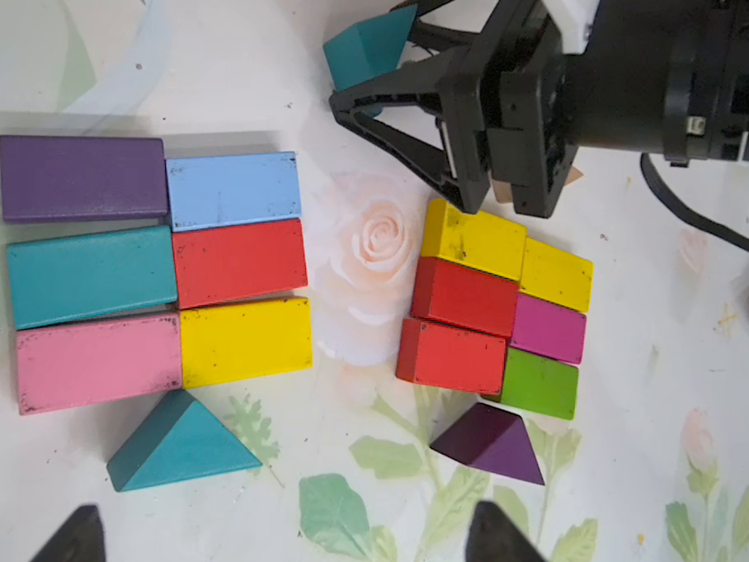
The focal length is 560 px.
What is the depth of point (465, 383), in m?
0.292
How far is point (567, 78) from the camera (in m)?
0.212
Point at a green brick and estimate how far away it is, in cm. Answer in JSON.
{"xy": [537, 383], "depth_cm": 31.5}
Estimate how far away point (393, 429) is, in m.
0.287
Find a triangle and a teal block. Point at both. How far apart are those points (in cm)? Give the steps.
Triangle: at (482, 441), depth: about 28.4 cm
Teal block: at (180, 445), depth: about 21.0 cm
Offset across the image: about 14.2 cm
Depth offset = 28.4 - 21.0 = 7.4 cm
Straight-line distance = sqrt(offset across the image^2 + depth offset^2) = sqrt(14.2^2 + 7.4^2) = 16.0 cm
